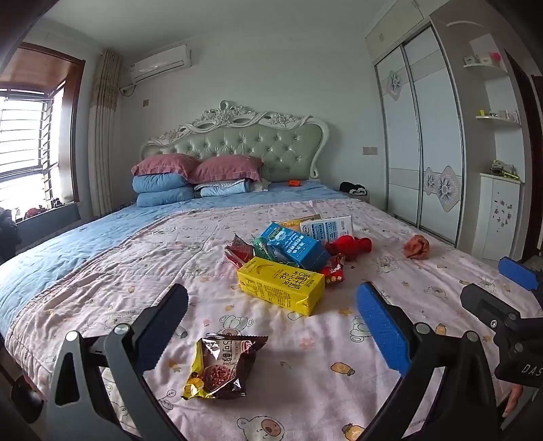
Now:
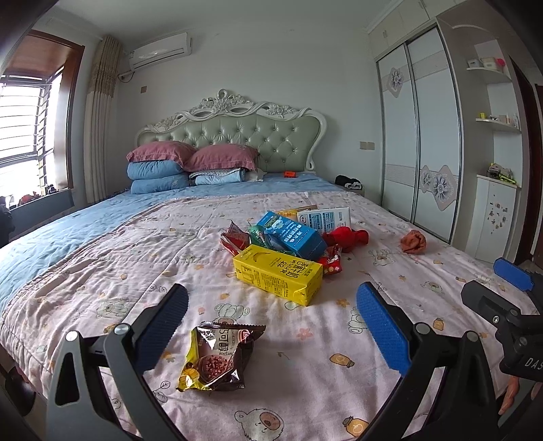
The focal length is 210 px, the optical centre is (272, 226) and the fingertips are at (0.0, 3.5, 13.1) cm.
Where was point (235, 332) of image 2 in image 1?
[238, 342]
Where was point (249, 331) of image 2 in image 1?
[252, 342]
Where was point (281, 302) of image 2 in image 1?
[284, 313]
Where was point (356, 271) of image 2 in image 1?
[359, 280]
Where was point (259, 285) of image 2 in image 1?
[263, 296]
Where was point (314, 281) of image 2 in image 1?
[316, 291]
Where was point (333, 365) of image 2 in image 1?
[334, 373]
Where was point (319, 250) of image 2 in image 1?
[322, 260]
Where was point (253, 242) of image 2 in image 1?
[256, 254]
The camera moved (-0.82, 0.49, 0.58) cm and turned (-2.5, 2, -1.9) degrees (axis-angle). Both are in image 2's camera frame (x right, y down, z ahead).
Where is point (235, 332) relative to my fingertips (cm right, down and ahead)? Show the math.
In image 1: (238, 342)
Lens distortion: too large to triangulate
Estimated depth: about 18.3 cm
Right of the camera: about -3.6 cm
Down from the camera: about 10.2 cm
From the fingertips = (right, down, depth) - fingertips = (-3.6, 10.2, 18.3) - (0.0, 3.5, 13.1) = (-3.6, 6.7, 5.2) cm
Between the fingers? no
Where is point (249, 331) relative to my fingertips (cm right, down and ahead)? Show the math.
In image 1: (252, 342)
Lens distortion: too large to triangulate
Estimated depth: about 18.2 cm
Right of the camera: about -2.2 cm
Down from the camera: about 10.0 cm
From the fingertips = (right, down, depth) - fingertips = (-2.2, 10.0, 18.2) - (0.0, 3.5, 13.1) = (-2.2, 6.5, 5.1) cm
Between the fingers? no
